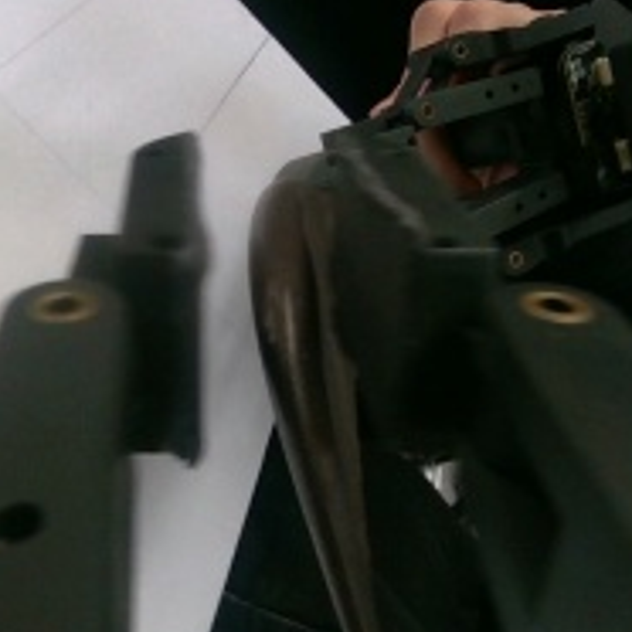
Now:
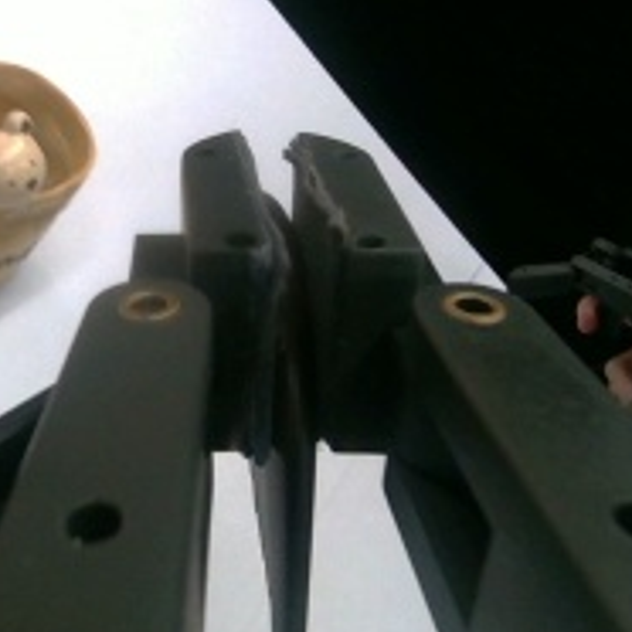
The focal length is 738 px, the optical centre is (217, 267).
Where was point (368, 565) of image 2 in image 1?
hidden
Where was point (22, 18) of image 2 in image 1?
out of view
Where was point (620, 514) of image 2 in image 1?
on the gripper
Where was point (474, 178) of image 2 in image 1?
out of view
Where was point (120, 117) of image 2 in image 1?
out of view
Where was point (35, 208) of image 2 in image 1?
out of view
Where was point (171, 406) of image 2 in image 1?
on the gripper
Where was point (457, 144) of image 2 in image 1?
out of view
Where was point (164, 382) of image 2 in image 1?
on the gripper
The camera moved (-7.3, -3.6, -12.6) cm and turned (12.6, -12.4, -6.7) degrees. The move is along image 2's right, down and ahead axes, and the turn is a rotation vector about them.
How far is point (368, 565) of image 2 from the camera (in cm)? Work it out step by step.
Same point in image 1: hidden, so can't triangulate
Depth ≈ 38.9 cm
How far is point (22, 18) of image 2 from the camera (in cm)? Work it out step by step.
Same point in image 1: out of view, so can't triangulate
Depth ≈ 44.6 cm
